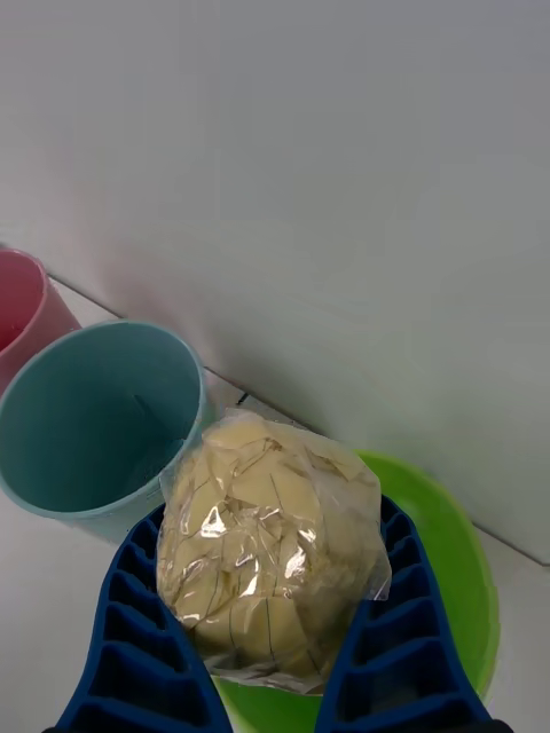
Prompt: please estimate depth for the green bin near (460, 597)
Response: roughly 28.0 cm

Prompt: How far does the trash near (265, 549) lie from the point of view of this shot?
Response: roughly 9.4 cm

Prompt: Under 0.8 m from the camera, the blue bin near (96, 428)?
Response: yes

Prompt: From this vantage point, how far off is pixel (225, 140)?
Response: roughly 30.8 cm

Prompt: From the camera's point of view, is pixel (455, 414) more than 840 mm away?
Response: no

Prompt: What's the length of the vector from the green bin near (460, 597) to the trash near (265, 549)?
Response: roughly 24.5 cm

